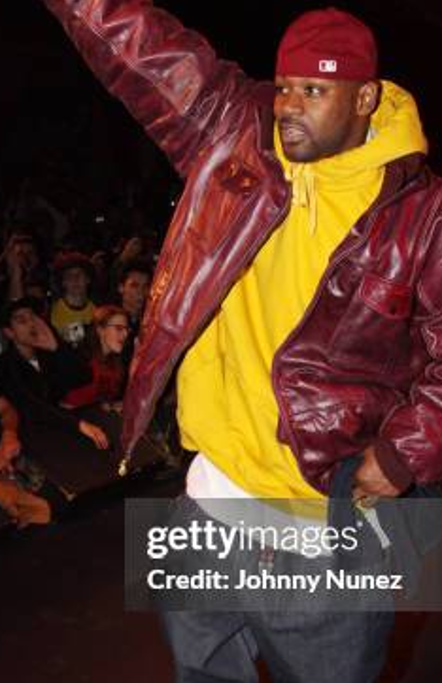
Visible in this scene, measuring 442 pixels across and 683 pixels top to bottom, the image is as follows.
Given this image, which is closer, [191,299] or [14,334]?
[191,299]

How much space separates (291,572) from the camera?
238cm

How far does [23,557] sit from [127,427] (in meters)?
2.44

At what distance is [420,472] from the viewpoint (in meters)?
2.17

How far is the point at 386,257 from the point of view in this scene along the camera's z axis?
86.4 inches

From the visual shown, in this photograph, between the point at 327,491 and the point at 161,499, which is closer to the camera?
the point at 327,491

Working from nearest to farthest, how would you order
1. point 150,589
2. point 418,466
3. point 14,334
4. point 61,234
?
point 418,466, point 150,589, point 14,334, point 61,234

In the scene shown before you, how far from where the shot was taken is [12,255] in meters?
7.30

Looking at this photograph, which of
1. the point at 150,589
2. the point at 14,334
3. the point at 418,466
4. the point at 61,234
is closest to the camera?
the point at 418,466

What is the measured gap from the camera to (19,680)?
11.6ft

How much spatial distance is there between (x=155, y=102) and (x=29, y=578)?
2.71 meters

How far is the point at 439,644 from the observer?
4011 mm

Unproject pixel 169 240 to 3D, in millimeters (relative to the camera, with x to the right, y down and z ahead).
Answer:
(-128, -248, 2457)

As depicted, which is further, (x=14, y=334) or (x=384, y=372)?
(x=14, y=334)

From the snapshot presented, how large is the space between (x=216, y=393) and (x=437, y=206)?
0.69 m

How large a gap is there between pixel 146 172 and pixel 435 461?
525 inches

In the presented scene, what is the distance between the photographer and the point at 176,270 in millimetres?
2360

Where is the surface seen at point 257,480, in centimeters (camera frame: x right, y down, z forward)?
(9, 33, 239)

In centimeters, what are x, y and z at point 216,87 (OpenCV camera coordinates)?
(-1, -61, 241)

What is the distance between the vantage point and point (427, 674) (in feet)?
12.3

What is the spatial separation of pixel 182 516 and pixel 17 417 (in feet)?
9.51

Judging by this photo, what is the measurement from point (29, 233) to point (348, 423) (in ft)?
18.8

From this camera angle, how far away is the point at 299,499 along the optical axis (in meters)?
2.38
